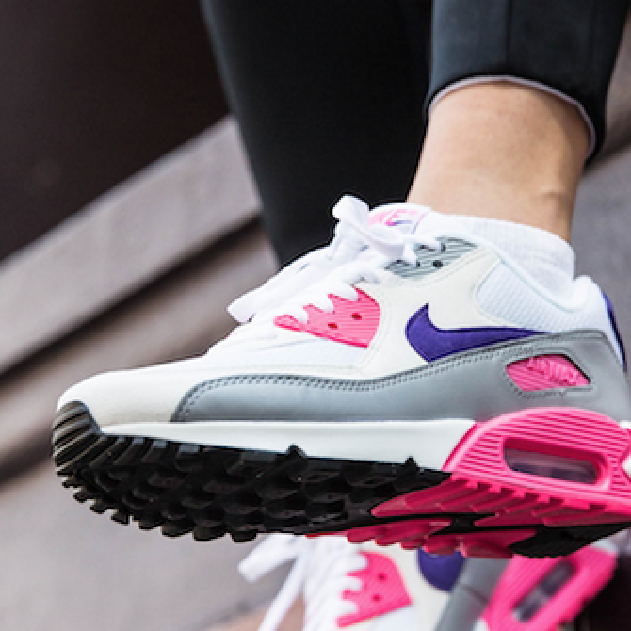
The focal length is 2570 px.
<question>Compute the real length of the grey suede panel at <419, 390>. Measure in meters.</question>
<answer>Approximately 0.198 m</answer>
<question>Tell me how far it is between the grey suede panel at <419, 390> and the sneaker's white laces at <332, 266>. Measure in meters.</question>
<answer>Approximately 0.091 m</answer>
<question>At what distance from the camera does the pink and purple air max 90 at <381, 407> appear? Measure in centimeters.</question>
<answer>Approximately 111.4 cm</answer>
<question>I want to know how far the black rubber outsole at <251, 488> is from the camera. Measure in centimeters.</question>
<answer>Approximately 109.1 cm</answer>
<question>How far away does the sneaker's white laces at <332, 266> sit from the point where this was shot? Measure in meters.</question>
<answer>Approximately 1.188 m</answer>
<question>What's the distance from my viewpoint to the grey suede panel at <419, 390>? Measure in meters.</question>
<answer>Approximately 1.131 m</answer>
